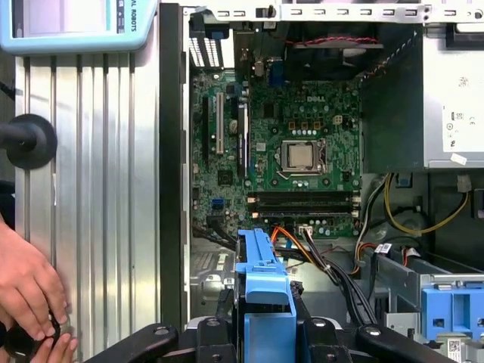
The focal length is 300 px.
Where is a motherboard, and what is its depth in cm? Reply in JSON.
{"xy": [276, 159], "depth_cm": 43.2}
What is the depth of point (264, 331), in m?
0.123
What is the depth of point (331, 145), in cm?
43.5
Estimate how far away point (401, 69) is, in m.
0.334
